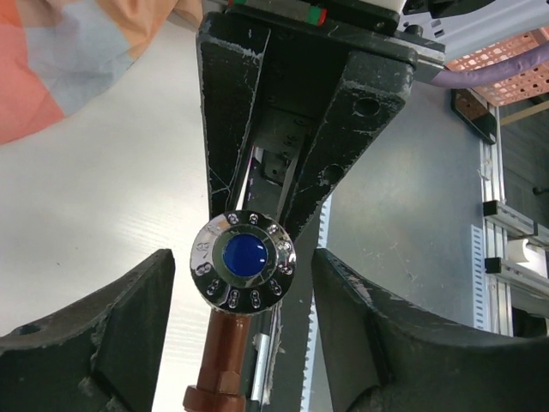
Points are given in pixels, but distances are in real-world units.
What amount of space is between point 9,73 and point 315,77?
1.061 ft

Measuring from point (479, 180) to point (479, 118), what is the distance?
0.466ft

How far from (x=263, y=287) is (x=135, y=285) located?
0.144ft

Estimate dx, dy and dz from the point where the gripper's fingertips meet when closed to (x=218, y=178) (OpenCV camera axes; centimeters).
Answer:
(-1.0, -3.0, 0.1)

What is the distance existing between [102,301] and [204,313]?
0.316m

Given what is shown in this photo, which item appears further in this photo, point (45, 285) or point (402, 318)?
point (45, 285)

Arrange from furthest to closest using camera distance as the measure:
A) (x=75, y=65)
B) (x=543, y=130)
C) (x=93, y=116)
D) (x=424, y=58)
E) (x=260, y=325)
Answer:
(x=543, y=130), (x=260, y=325), (x=93, y=116), (x=75, y=65), (x=424, y=58)

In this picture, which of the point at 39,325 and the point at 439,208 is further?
the point at 439,208

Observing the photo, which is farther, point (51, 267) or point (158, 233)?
point (158, 233)

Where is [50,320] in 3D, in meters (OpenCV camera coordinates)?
(-0.049, 0.025, 0.078)

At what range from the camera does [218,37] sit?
10.8 centimetres

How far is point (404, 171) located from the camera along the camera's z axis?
0.633 metres

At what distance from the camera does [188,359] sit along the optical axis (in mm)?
369

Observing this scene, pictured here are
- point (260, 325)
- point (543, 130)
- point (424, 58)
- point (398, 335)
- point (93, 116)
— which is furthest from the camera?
point (543, 130)

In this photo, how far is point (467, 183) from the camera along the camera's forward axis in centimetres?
73.5

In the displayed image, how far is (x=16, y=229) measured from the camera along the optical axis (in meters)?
0.308

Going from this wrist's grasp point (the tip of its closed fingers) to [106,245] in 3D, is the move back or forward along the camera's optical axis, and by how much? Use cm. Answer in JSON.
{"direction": "forward", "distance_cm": 20.0}

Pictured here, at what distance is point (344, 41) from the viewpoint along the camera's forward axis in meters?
0.113

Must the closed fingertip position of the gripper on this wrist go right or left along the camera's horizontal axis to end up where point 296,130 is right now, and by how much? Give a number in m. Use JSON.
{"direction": "right", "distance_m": 0.023}

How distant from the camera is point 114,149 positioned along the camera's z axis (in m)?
0.372

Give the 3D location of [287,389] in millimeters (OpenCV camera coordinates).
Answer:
(14, 208, 421)

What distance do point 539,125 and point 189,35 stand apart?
3.402 metres

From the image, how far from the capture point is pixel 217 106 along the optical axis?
0.423ft

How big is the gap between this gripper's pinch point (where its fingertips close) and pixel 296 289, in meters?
0.323

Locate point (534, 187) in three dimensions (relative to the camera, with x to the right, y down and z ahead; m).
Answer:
(1.811, -0.129, 2.716)

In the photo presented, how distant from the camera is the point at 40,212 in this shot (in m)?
0.322

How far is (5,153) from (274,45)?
311mm
